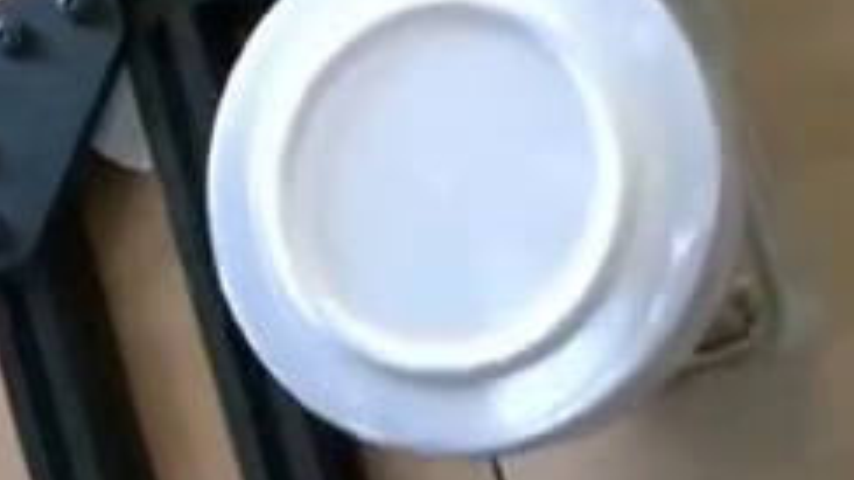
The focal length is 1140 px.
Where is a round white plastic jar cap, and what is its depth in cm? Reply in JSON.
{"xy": [474, 201], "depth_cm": 9.1}
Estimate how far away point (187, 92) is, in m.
0.249
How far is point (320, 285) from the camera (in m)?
0.094
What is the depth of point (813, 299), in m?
0.186
